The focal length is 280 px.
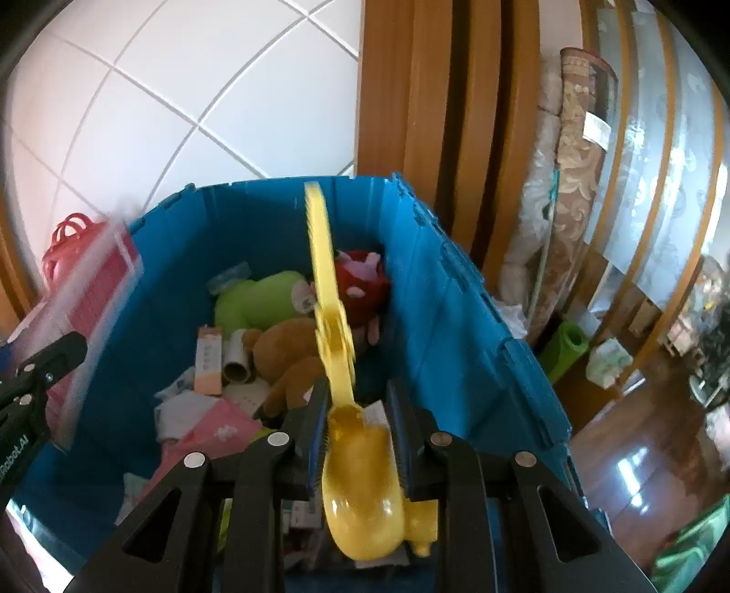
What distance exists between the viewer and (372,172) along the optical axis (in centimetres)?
62.9

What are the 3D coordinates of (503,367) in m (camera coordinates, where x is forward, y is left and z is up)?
(0.130, -0.074, -0.029)

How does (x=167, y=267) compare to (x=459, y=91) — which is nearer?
(x=167, y=267)

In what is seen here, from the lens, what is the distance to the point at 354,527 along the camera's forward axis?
7.9 cm

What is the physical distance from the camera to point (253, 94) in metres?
0.522

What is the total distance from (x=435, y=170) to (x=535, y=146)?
0.344 m

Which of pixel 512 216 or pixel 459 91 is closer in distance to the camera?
pixel 459 91

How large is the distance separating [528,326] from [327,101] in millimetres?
984

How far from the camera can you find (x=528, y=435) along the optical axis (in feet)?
0.332

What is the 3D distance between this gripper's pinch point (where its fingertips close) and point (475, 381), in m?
0.073

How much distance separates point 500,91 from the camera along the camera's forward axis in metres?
0.504

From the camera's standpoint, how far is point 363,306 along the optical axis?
1.367 ft

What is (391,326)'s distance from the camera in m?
0.385

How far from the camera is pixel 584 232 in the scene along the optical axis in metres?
0.699

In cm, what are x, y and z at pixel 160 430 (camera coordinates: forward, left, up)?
(26.1, 24.6, -14.8)

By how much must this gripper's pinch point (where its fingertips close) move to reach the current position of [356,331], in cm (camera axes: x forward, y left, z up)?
(33.7, 0.7, 0.2)

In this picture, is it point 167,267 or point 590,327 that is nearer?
point 167,267

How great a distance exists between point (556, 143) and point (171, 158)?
112.6 cm

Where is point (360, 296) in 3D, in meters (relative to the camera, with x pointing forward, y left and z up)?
(0.396, 0.000, 0.020)

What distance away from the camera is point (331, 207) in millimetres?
483

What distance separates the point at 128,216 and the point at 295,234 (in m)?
0.629

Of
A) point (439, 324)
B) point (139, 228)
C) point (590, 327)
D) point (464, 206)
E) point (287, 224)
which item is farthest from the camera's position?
point (590, 327)

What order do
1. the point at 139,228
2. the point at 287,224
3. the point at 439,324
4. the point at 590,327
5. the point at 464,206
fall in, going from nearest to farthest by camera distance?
the point at 439,324 → the point at 139,228 → the point at 287,224 → the point at 464,206 → the point at 590,327

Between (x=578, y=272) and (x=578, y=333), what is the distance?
9.60 inches

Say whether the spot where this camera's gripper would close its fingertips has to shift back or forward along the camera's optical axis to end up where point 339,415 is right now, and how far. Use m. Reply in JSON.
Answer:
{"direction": "back", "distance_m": 0.023}

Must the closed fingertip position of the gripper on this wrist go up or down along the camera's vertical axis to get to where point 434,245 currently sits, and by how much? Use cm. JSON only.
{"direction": "up", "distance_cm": 9.5}

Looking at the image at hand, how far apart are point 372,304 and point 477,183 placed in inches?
19.18
